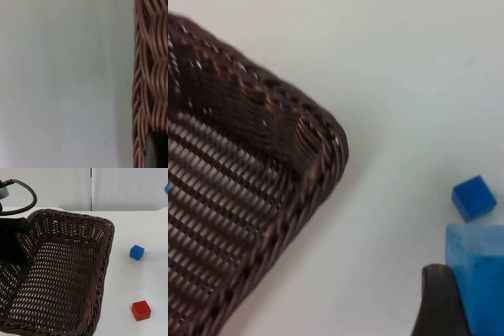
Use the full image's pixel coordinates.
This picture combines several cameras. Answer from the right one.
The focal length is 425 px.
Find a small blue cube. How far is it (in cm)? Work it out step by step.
Pixel: (474, 197)
Opposite edges: (464, 182), (483, 216)
Apparent size = √((483 − 464)² + (216 − 182)²) = 39 px
Actual size ≈ 3.6 cm
Depth = focal length × actual size ÷ apparent size = 425 × 3.6 ÷ 39 = 39.2 cm
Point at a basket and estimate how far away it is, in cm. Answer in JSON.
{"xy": [238, 175], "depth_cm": 41.2}
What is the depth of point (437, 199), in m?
0.41
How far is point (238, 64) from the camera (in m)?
0.34
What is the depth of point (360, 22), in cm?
49.8
